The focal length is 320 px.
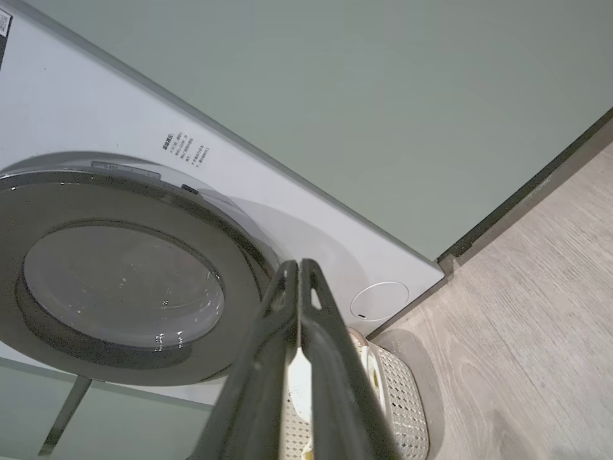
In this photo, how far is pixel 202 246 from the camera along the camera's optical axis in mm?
405

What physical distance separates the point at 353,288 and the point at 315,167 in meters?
0.25

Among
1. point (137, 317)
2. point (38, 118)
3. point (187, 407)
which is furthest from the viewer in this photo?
point (187, 407)

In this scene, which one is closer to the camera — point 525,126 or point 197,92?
point 197,92

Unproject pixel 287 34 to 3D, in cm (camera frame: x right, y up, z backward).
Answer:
(-2.0, 19.7, -31.0)

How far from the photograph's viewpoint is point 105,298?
20.70 inches

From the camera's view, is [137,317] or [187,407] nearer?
[137,317]

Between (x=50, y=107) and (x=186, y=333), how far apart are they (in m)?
0.41

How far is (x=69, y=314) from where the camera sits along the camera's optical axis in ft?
1.72

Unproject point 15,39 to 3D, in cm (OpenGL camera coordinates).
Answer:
(-27.5, 18.1, -27.3)

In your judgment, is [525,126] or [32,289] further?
[32,289]

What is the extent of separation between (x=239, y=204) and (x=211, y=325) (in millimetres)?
250

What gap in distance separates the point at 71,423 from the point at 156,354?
42.7 centimetres

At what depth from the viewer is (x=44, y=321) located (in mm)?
500

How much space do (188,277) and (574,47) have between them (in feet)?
2.02

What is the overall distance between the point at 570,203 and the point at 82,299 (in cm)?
82.5

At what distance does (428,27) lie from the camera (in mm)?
326

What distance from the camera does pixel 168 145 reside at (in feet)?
1.17

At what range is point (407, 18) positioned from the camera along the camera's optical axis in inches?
12.50

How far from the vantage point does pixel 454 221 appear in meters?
0.50

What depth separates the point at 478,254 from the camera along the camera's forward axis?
1.911ft

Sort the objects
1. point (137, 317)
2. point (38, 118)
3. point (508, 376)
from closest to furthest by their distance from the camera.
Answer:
point (38, 118) < point (508, 376) < point (137, 317)

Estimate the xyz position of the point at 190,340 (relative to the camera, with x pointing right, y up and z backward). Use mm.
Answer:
(-212, -202, -562)
